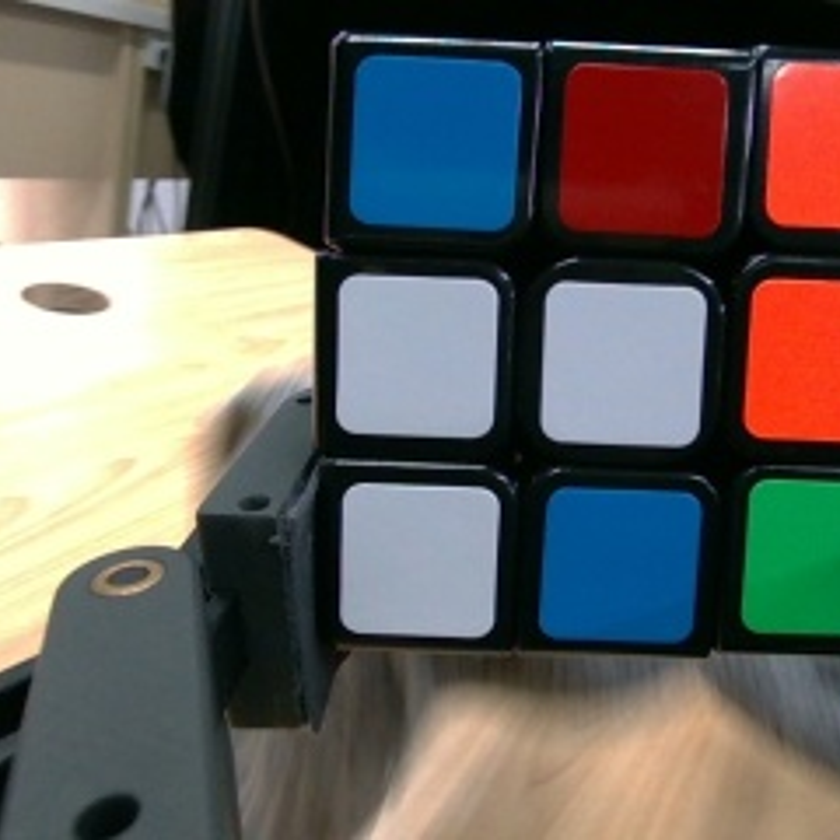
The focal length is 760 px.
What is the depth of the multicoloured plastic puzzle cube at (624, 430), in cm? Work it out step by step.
Physical size ≈ 6.2 cm
Opposite edges: (619, 649), (635, 48)
Apparent size = √((635 - 619)² + (649 - 48)²) = 601 px
Depth = focal length · physical size / apparent size = 760 · 6.2 / 601 = 7.8 cm
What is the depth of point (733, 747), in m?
0.295
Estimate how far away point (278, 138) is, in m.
1.458
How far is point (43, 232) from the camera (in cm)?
177.8
